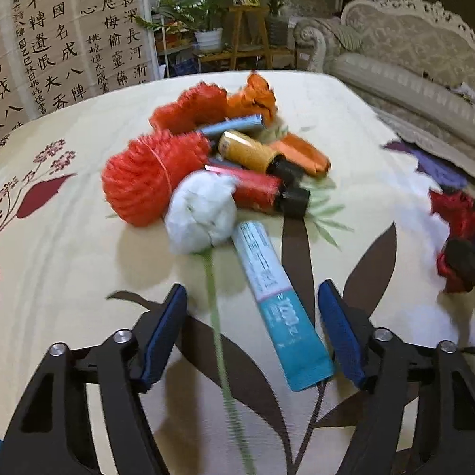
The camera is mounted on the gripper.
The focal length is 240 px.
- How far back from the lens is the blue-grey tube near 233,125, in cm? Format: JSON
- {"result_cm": 19.4}
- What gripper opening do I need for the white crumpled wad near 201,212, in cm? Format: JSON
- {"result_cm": 3.7}
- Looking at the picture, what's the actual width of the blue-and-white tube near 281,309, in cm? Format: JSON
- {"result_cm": 2.1}
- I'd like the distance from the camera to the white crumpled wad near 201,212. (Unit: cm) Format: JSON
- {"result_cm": 12.2}
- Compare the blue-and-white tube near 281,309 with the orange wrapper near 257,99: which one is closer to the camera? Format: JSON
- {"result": "blue-and-white tube"}
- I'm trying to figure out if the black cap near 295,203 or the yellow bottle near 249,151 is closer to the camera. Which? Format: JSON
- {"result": "black cap"}
